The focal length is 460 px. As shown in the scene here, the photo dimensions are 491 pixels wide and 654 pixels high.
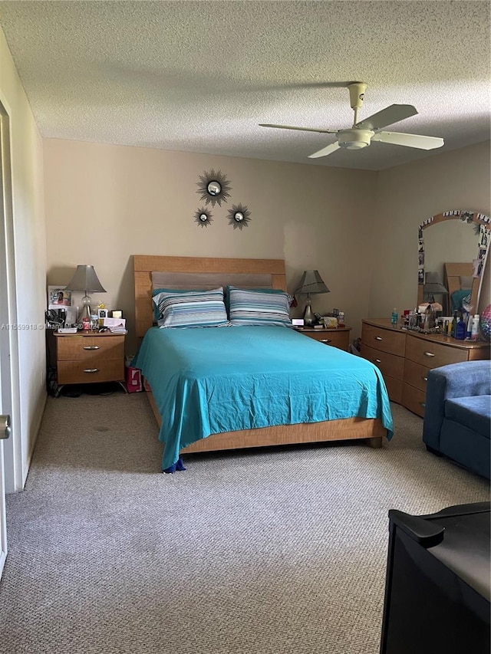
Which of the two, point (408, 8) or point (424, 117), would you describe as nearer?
point (408, 8)

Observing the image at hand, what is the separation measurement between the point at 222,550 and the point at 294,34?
95.7 inches

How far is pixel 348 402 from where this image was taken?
10.2 feet

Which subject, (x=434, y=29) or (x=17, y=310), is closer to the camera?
(x=434, y=29)

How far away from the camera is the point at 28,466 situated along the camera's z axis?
279 cm

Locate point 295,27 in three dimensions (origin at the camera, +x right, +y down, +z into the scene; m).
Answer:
(0.23, -1.38, 2.12)

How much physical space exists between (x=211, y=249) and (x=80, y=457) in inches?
103

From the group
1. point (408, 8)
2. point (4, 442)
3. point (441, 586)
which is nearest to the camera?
point (441, 586)

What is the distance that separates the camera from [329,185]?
5184 millimetres

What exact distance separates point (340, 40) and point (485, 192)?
218 cm

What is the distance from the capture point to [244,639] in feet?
5.35

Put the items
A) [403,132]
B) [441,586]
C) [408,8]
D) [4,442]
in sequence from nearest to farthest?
[441,586] → [408,8] → [4,442] → [403,132]

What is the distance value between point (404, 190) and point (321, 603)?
164 inches

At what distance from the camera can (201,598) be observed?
181 centimetres

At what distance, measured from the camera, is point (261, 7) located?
195 centimetres

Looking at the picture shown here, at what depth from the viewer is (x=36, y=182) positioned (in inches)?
146

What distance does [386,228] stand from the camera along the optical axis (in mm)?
5168

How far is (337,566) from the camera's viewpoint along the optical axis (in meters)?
2.02

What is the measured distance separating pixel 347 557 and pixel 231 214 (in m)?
3.65

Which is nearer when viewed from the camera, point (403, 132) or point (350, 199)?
point (403, 132)

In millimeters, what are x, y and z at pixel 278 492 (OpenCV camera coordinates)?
(187, 949, 2637)

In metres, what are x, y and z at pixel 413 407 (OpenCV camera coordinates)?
(1.45, 0.69, 3.96)

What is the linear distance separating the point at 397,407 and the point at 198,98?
3.00m
